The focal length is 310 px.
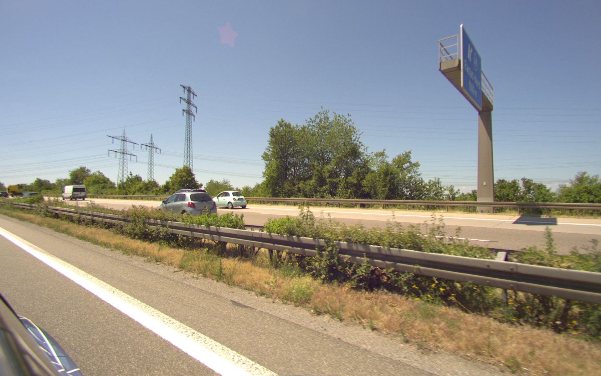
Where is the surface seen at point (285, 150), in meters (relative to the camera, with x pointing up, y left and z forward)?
(3.95, 1.17, 34.65)

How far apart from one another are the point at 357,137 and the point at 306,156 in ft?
19.8

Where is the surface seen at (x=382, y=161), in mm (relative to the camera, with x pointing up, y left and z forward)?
(2196, -7791, 28234)

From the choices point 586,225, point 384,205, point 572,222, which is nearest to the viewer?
point 586,225

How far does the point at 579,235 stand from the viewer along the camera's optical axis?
399 inches

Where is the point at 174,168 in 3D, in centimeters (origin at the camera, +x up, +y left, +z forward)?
(302, 2032, 5250)

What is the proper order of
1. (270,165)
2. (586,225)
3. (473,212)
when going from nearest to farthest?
(586,225) < (473,212) < (270,165)

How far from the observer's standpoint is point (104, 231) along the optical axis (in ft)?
35.8

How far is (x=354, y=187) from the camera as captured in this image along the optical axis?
29911mm

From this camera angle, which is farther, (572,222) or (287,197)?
(287,197)

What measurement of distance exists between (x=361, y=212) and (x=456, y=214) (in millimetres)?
5590

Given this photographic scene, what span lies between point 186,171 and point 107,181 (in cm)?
3595

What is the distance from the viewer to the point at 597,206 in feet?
52.9

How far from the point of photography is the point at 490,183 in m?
20.1

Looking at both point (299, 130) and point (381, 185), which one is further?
point (299, 130)

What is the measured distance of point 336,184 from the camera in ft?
103

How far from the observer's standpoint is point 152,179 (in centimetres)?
5994

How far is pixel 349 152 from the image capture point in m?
31.1

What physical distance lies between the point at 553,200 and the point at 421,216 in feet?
31.0

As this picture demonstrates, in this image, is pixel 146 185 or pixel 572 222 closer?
pixel 572 222

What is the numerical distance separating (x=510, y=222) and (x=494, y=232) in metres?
3.65

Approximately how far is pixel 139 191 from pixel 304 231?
5535 cm

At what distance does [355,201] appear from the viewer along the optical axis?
25.4m
